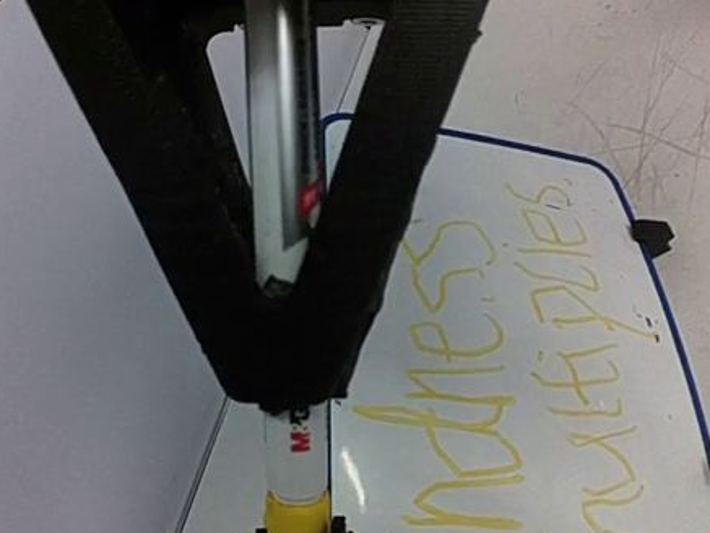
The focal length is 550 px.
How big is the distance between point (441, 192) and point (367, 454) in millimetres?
151

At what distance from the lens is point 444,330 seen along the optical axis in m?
0.245

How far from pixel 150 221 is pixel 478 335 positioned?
0.202 meters

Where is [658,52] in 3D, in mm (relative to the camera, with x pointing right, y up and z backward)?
(257, 177, -394)

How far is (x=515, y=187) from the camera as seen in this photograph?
31.7 cm

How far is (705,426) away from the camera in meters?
0.251

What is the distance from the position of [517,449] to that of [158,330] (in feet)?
1.659

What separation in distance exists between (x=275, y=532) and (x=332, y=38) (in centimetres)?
78.7

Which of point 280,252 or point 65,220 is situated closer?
point 280,252

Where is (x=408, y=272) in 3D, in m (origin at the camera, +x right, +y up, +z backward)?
(0.025, -0.003, -0.259)

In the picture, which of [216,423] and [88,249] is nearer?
[88,249]

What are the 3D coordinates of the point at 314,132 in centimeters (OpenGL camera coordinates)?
(-0.5, 1.8, -7.1)

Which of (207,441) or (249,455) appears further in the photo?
(207,441)

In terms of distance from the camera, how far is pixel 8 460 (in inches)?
19.93

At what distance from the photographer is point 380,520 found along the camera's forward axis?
19.1 cm

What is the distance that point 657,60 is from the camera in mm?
392

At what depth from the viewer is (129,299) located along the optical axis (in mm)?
600

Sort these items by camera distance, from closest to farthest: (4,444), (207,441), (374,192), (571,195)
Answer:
(374,192) → (571,195) → (4,444) → (207,441)

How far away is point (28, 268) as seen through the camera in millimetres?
526

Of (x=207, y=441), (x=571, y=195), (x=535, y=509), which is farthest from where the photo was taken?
(x=207, y=441)

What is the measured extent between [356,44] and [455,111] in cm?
31.3

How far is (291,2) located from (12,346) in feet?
1.935

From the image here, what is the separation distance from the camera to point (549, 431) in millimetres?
227
